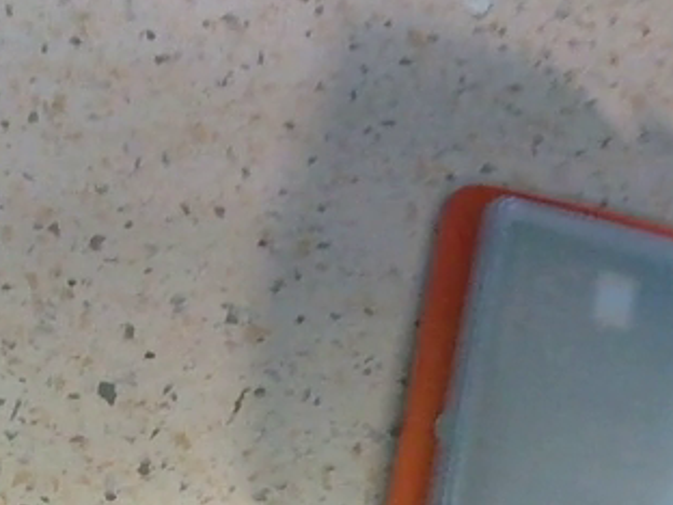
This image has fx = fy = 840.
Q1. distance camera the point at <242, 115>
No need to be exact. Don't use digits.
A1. Eighteen centimetres

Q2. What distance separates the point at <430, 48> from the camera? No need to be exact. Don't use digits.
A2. Nineteen centimetres

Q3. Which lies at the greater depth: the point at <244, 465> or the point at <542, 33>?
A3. The point at <542, 33>

